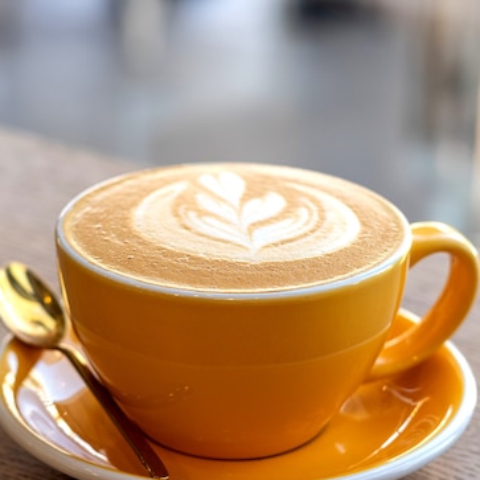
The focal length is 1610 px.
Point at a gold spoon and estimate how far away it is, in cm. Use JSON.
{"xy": [48, 333], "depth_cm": 51.0}
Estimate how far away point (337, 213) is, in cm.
47.9
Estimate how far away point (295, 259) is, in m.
0.45
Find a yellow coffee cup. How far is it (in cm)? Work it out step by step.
Position in the image: (246, 299)
Edge pixels: (64, 295), (472, 299)
Span in the image = √((472 - 64)² + (299 - 295)²) = 408 px
Real span ≈ 11.5 cm
Depth = focal length × real span / span in the image = 1610 × 11.5 / 408 = 45.4 cm
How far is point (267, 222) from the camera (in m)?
0.47
